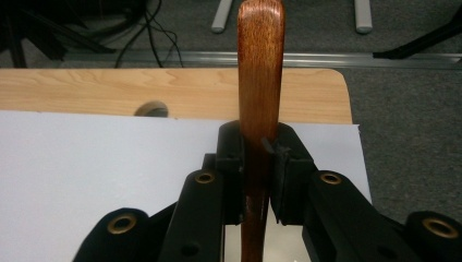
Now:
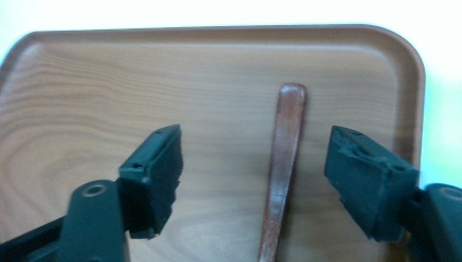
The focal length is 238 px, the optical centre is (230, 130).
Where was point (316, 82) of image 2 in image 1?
out of view
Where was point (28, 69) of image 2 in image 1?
out of view
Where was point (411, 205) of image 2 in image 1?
on the gripper
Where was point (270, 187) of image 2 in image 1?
out of view
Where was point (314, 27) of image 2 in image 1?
out of view
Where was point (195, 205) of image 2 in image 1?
out of view
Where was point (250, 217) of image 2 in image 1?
out of view
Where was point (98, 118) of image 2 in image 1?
out of view
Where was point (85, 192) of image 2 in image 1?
on the gripper
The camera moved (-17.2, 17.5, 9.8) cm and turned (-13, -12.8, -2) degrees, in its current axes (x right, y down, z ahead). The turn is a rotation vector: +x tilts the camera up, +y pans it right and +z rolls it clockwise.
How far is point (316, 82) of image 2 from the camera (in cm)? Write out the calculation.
In image 1: out of view, so can't triangulate
Estimated depth ≈ 14.4 cm
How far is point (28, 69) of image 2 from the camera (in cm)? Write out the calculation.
In image 1: out of view, so can't triangulate
Estimated depth ≈ 25.8 cm
